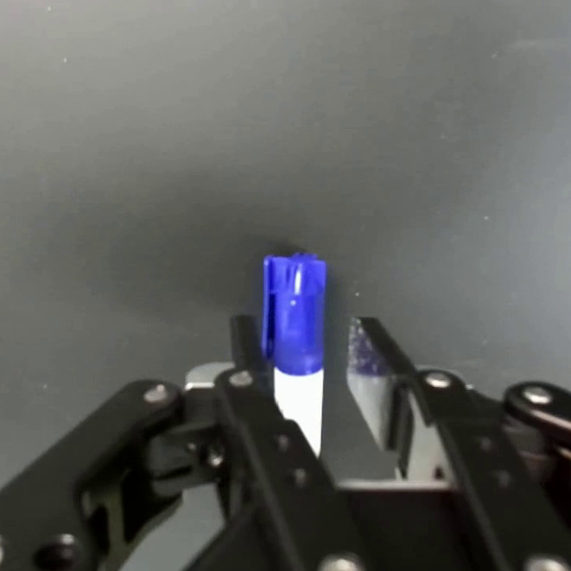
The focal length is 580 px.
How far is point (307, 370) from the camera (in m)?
0.19
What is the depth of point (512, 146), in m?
0.17
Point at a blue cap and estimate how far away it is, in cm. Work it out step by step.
Pixel: (293, 274)
Edge pixels: (292, 374), (295, 254)
Size in pixels = sqrt((295 - 292)^2 + (374 - 254)^2) = 120 px
Actual size: about 3.9 cm
Depth = focal length * actual size / size in pixels = 580 * 3.9 / 120 = 18.9 cm
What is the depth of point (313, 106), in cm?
17.2
